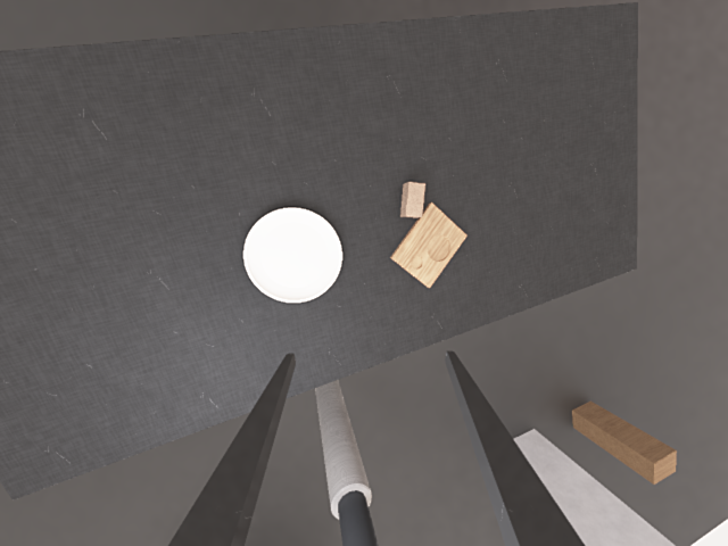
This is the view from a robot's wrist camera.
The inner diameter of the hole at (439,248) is 5.3 cm.
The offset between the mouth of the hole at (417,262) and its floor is 0.5 cm.
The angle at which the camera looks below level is 72°.
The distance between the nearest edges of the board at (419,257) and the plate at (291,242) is 10.0 cm.
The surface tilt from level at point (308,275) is 0°.
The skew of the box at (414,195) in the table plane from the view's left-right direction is 86°.
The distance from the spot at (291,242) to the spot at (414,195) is 23.8 cm.
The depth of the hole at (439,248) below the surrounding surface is 0.7 cm.
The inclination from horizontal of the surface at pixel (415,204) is 0°.
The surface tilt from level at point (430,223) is 0°.
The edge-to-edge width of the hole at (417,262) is 2.7 cm.
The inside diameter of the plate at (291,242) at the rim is 15.6 cm.
